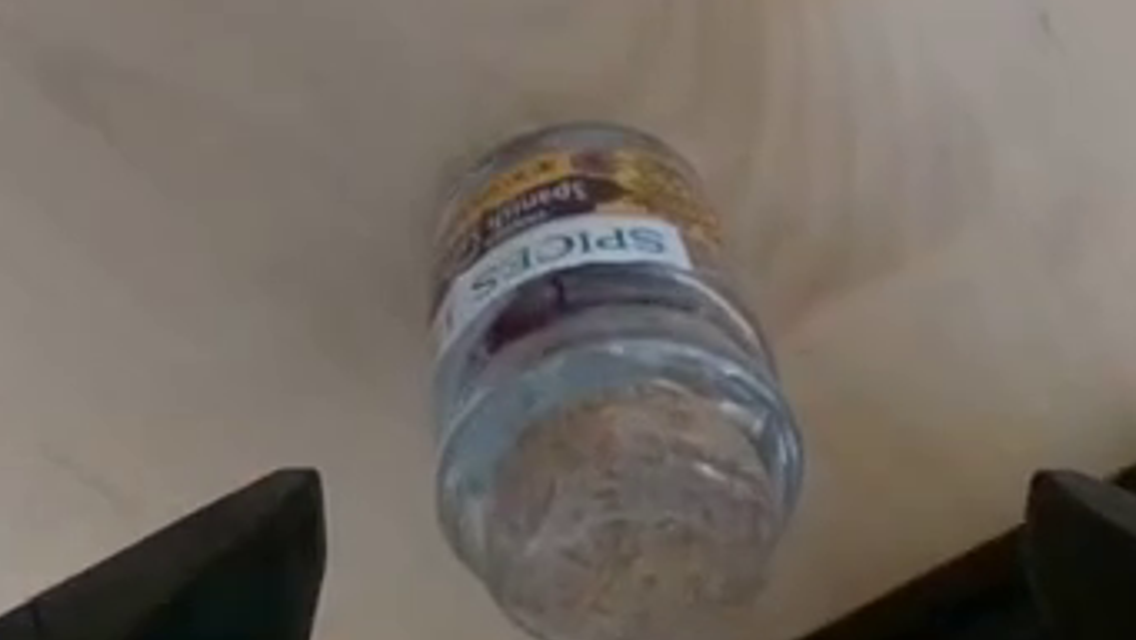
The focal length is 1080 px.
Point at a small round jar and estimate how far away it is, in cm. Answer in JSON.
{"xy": [604, 375], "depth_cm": 10.2}
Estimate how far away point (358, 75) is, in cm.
13.4
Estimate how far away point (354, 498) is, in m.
0.174
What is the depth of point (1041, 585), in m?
0.103
